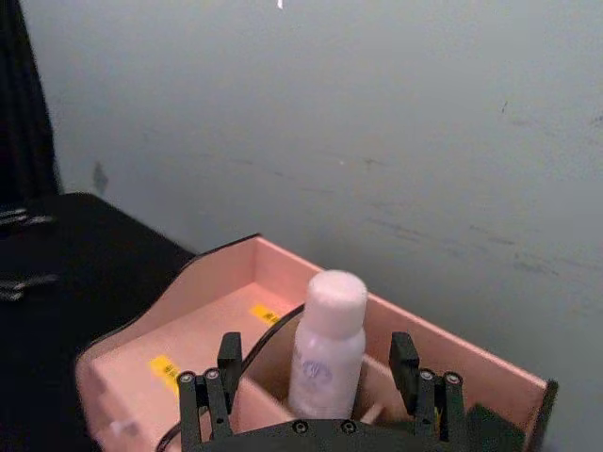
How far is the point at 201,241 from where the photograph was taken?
60.3cm

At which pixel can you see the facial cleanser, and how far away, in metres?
[328, 351], 0.213 metres

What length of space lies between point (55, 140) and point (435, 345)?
94.6 centimetres

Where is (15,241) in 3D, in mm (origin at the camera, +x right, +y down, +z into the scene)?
(-466, 25, 603)

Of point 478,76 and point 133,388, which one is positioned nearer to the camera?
point 133,388

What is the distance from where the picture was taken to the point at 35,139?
834 mm

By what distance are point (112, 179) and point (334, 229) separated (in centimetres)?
52.9

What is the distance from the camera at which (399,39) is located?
0.319 m

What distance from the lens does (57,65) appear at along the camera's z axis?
747mm

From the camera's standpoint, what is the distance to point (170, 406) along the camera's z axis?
25.6cm

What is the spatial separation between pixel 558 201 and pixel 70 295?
55.6cm

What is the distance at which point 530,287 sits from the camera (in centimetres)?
31.1

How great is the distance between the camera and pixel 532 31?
0.854ft

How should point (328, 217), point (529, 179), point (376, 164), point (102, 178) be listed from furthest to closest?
point (102, 178)
point (328, 217)
point (376, 164)
point (529, 179)

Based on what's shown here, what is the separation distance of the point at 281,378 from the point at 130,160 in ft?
1.756

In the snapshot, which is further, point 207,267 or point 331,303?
point 207,267

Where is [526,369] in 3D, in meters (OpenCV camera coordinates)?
(0.206, 0.130, 0.333)

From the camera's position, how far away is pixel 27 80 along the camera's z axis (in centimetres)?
79.9
